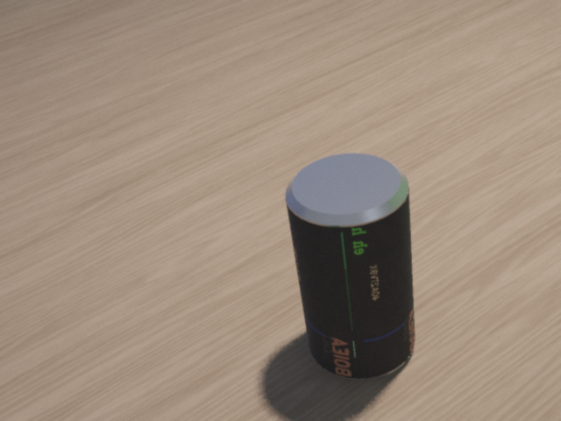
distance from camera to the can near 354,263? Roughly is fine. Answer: 15 inches
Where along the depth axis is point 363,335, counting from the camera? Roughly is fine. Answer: 16 inches
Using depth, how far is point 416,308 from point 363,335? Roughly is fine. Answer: 3 inches
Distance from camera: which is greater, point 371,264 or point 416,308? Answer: Point 416,308
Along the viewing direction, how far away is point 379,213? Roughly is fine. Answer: 15 inches
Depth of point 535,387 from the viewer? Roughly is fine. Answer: 16 inches
